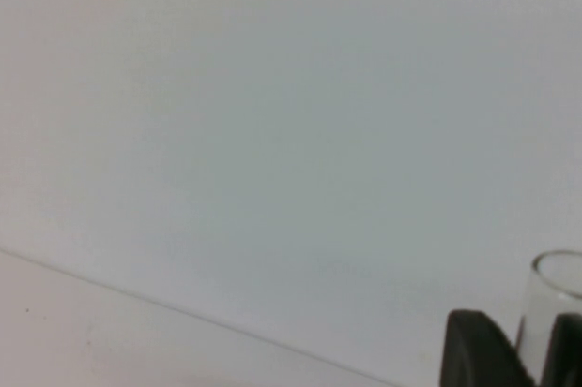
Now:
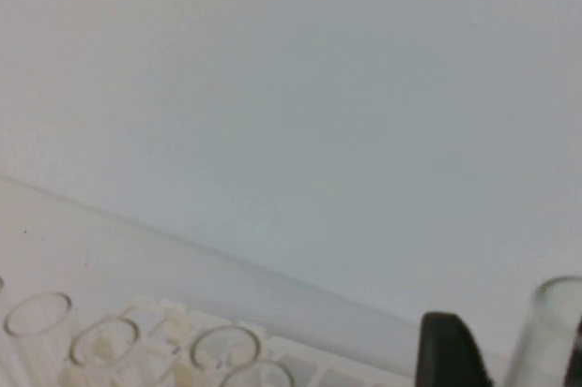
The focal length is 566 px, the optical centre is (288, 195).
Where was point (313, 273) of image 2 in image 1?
[315, 329]
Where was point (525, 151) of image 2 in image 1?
[507, 220]
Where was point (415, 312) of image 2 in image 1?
[417, 365]
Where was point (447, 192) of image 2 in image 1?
[437, 257]
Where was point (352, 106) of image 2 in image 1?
[340, 178]
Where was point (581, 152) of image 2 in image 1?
[560, 222]
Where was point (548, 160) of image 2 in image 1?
[530, 229]
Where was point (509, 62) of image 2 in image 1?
[484, 141]
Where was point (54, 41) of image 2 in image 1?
[49, 118]
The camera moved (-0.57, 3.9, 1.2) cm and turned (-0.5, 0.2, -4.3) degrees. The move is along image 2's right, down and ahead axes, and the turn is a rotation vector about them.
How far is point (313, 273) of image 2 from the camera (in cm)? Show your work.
In image 1: (315, 329)
Lens distortion: small
With the camera's turn undone = (315, 329) rotated by (0.5, -0.2, 4.3) degrees = (303, 325)
Parallax in y = 325 - 273 = 52 px
Pixels from centre = 325 - 195 = 130 px
Depth = (focal length * move down - pixels from centre * move ahead) / parallax = (566 * 3.9 - 130 * 1.2) / 52 = (2207.4 - 156) / 52 = 2051.4 / 52 = 39.5 cm
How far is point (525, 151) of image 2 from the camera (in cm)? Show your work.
In image 1: (507, 220)
Lens distortion: small
With the camera's turn undone = (507, 220) rotated by (0.5, -0.2, 4.3) degrees = (502, 231)
Parallax in y = 231 - 151 = 80 px
Pixels from centre = 231 - 195 = 36 px
Depth = (focal length * move down - pixels from centre * move ahead) / parallax = (566 * 3.9 - 36 * 1.2) / 80 = (2207.4 - 43.2) / 80 = 2164.2 / 80 = 27.1 cm
